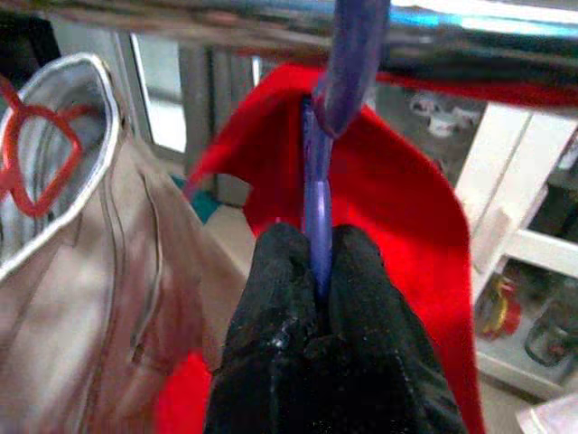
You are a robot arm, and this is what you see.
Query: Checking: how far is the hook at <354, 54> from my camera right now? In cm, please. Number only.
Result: 6.0
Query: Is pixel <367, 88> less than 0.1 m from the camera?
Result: yes
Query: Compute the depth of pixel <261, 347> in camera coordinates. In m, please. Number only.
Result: 0.057
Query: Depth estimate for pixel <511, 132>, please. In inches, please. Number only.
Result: 21.5
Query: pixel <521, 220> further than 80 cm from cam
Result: no
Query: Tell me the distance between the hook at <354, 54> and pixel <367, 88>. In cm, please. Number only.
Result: 0.7
